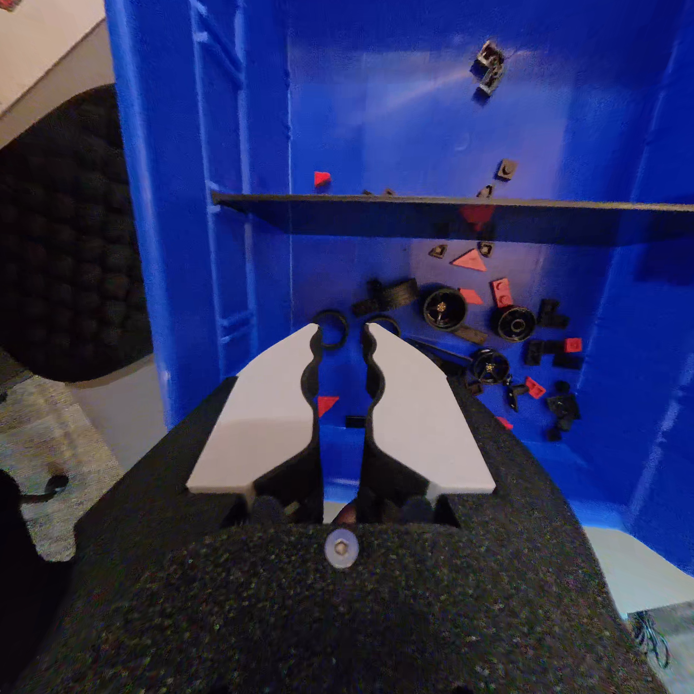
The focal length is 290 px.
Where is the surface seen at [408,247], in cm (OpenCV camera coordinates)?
(3.6, -5.8, 16.9)

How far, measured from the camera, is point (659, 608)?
3.632ft

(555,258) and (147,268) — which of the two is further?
(555,258)

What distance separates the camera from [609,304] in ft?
0.541

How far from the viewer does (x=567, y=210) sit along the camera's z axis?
9.6 centimetres

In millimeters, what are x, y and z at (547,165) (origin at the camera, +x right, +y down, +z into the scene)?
(107, -97, 155)

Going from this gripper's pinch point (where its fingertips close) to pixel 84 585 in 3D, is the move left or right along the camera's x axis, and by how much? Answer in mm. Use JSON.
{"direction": "left", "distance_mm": 42}

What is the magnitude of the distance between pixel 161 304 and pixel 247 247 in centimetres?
5.3

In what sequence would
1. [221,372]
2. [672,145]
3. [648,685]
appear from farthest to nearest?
[672,145], [221,372], [648,685]

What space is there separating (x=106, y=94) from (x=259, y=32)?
8.6 centimetres

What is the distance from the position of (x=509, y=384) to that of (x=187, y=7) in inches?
8.42

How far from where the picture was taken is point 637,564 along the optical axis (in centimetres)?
22.2

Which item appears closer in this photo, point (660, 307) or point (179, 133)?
point (179, 133)

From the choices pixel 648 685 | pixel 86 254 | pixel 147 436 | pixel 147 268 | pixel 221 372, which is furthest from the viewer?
pixel 147 436

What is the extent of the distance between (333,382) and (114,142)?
175 millimetres

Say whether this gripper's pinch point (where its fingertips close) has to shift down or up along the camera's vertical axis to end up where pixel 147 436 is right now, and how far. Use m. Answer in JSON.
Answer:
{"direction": "down", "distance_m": 0.076}

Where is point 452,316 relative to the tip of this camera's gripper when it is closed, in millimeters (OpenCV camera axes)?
(63, -9, 24)

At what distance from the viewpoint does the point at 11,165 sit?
0.504 feet

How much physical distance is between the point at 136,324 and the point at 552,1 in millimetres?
269

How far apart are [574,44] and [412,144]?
0.277 ft

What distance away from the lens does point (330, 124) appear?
15.5 centimetres

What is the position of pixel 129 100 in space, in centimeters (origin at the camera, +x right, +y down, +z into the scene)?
(-5.2, -5.9, 7.0)

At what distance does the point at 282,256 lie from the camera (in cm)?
16.2

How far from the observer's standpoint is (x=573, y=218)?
0.107 metres

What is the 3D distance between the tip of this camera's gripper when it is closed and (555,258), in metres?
0.128

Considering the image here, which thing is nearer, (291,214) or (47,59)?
(291,214)

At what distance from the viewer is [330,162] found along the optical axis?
0.160 meters
